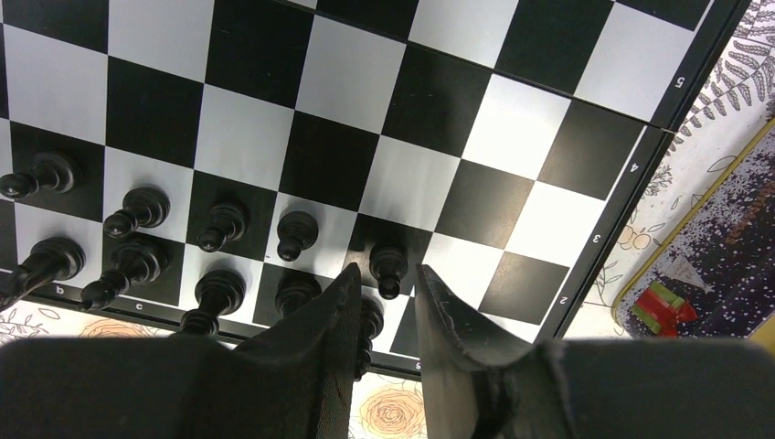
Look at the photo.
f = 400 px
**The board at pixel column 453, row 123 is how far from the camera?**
That's 0.14 m.

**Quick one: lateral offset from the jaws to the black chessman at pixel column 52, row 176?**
I'd say 0.12 m to the left.

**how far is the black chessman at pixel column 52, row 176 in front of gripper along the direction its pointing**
Roughly 0.02 m ahead of the tips.

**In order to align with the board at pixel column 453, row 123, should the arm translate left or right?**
The board at pixel column 453, row 123? right.

